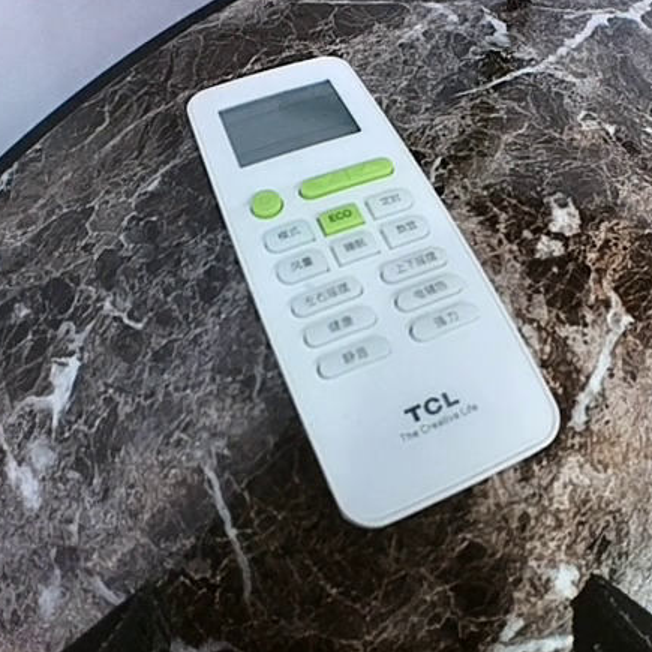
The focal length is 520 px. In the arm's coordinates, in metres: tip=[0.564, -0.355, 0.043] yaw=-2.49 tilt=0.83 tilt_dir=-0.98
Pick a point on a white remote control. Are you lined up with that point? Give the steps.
White remote control: pixel (415, 385)
Spot straight below the gripper: (368, 607)
Error right in the image ~ 0.009 m
Error up in the image ~ 0.050 m
Image right, in the arm's axes = (cos(yaw), sin(yaw)) = (cos(-2.49), sin(-2.49)) = (-0.795, -0.606)
Image up, in the arm's axes = (-sin(yaw), cos(yaw)) = (0.606, -0.795)
Move = error right * image right + error up * image up = 0.009 * (-0.795, -0.606) + 0.050 * (0.606, -0.795) = (0.023, -0.045) m
Target = tip + move = (0.564, -0.355) + (0.023, -0.045) = (0.587, -0.400) m
Distance to move = sqrt(0.023**2 + (-0.045)**2) = 0.051 m
Lined up (within 0.02 m)? 0.051 >= 0.02, so no
